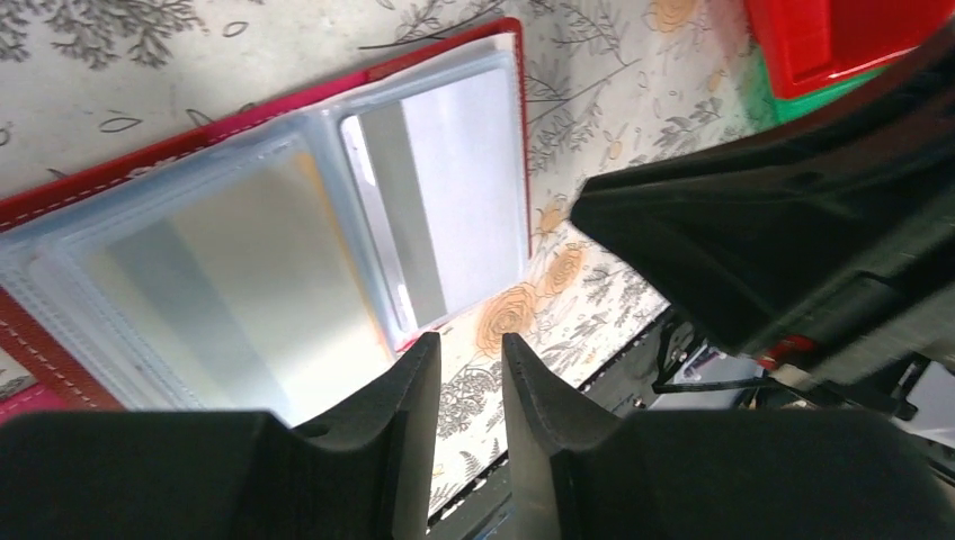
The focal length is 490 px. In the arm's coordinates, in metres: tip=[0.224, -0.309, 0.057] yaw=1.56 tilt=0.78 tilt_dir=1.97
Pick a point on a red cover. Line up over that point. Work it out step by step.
Red cover: pixel (28, 343)
Spot straight below the gripper: (408, 289)
Gap right in the image ~ -0.095 m
Gap up in the image ~ 0.026 m, after correcting for the viewing angle (in raw pixels, the point is below the landing spot)
Image right, in the arm's axes = (cos(yaw), sin(yaw)) = (cos(1.56), sin(1.56)) = (0.011, 1.000)
Image up, in the arm's axes = (-sin(yaw), cos(yaw)) = (-1.000, 0.011)
Move = gap right * image right + gap up * image up = -0.095 * (0.011, 1.000) + 0.026 * (-1.000, 0.011) = (-0.027, -0.095) m
Target = tip + move = (0.224, -0.309) + (-0.027, -0.095) = (0.197, -0.404) m
Distance to move = sqrt((-0.027)**2 + (-0.095)**2) = 0.099 m
Lined up before the move (within 0.02 m)? 0.099 >= 0.02, so no
